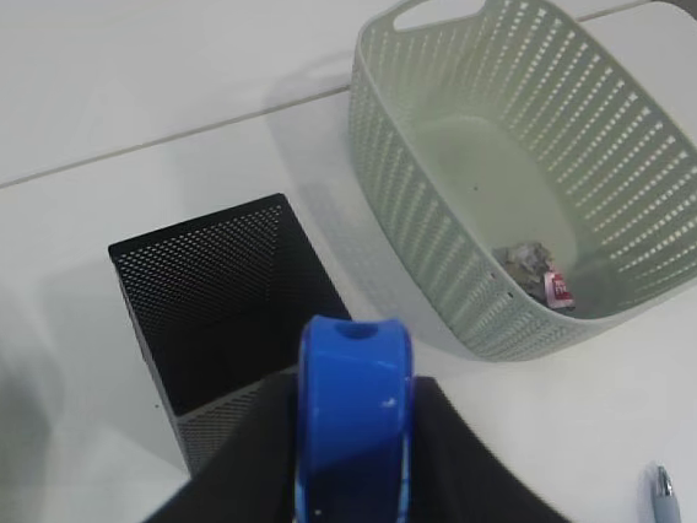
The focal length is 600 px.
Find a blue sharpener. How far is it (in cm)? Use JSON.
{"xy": [351, 448], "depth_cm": 9.6}
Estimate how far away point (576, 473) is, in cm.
32.5
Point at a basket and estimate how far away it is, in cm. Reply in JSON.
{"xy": [535, 172], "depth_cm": 43.2}
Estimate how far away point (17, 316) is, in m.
0.32
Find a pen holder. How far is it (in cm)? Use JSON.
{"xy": [210, 296], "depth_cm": 29.2}
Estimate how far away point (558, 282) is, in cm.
35.3
